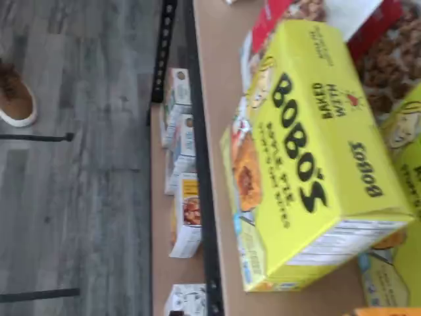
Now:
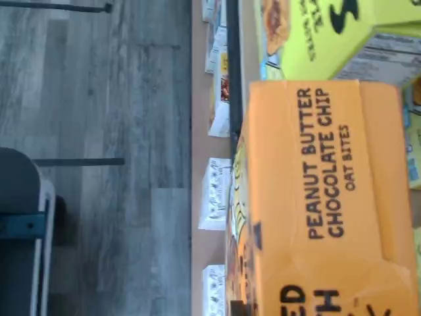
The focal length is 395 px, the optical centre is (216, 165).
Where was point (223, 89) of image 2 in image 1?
[185, 213]
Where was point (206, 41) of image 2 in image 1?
[165, 165]
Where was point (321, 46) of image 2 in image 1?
[294, 218]
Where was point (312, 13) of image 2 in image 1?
[283, 188]
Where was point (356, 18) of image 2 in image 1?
[325, 205]
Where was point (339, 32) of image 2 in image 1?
[310, 211]
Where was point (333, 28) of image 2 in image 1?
[304, 206]
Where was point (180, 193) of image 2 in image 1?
out of view
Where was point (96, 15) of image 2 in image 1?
[57, 144]
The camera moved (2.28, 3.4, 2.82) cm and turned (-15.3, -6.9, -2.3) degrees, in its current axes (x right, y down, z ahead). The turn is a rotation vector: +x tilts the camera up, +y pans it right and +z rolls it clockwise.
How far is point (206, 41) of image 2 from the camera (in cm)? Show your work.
Match in image 1: (165, 165)
Lens distortion: small
Corrected for the turn = (165, 165) rotated by (15.3, 6.9, 2.3) degrees = (214, 56)
Shift in y = 56 - 41 = 15 px
Pixels from centre = 56 - 165 = -109 px
Depth = (focal length * move down - pixels from centre * move ahead) / shift = (395 * 3.4 - (-109) * 2.82) / 15 = (1343 - (-307.38)) / 15 = 1650.38 / 15 = 110.0 cm
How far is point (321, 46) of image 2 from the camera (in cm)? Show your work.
Match in image 1: (294, 218)
Lens distortion: small
Corrected for the turn = (294, 218) rotated by (15.3, 6.9, 2.3) degrees = (345, 116)
Shift in y = 116 - 46 = 70 px
Pixels from centre = 116 - 165 = -49 px
Depth = (focal length * move down - pixels from centre * move ahead) / shift = (395 * 3.4 - (-49) * 2.82) / 70 = (1343 - (-138.18)) / 70 = 1481.18 / 70 = 21.2 cm
